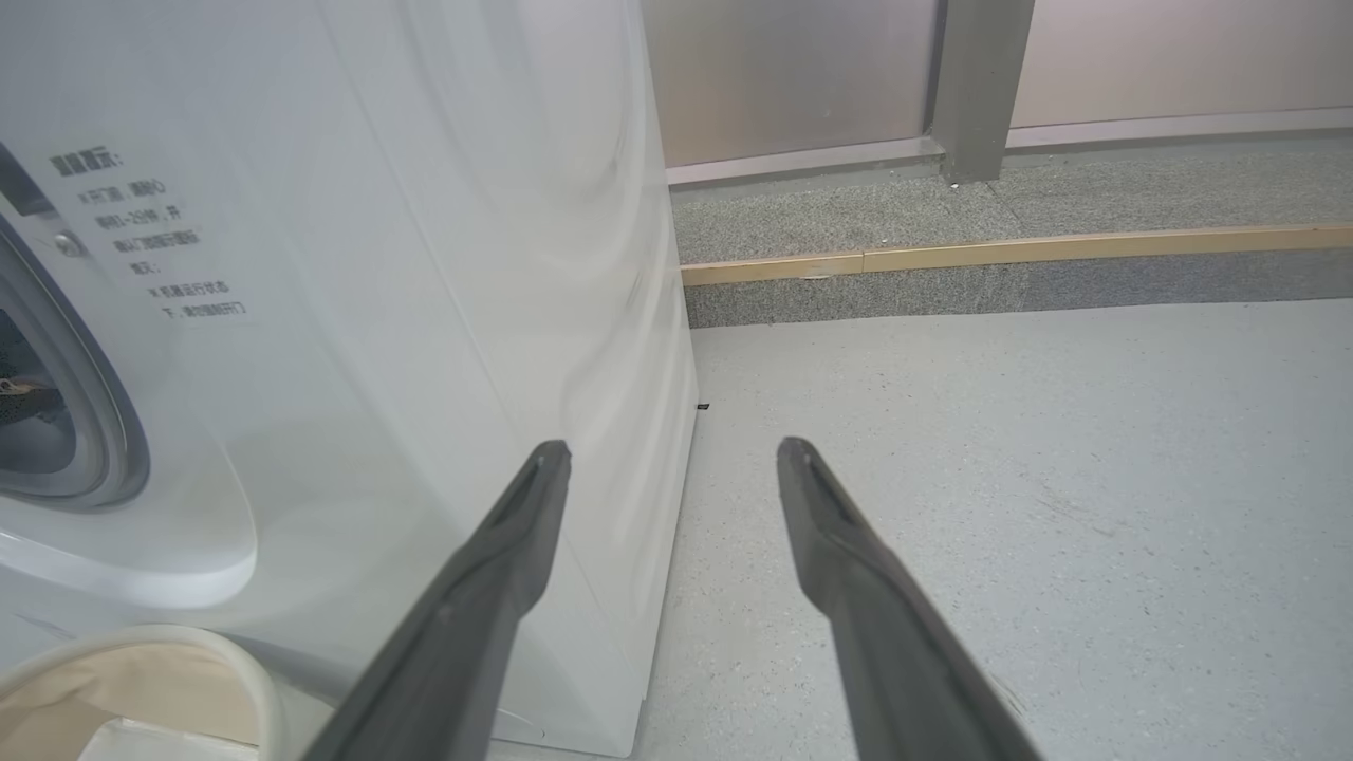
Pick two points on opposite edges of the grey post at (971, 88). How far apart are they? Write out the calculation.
Actual size ~ 12.4 cm
Edge pixels: (935, 85), (1015, 93)
Size in pixels = sqrt((1015 - 935)**2 + (93 - 85)**2) = 80 px
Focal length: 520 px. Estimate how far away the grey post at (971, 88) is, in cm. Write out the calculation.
Distance = focal length * actual size / size in pixels = 520 * 12.4 / 80 = 80.6 cm
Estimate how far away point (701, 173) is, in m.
0.961
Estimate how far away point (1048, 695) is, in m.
0.400
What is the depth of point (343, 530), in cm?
20.1
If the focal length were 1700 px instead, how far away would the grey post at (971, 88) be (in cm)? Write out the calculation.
Distance = focal length * actual size / size in pixels = 1700 * 12.4 / 80 = 263.5 cm
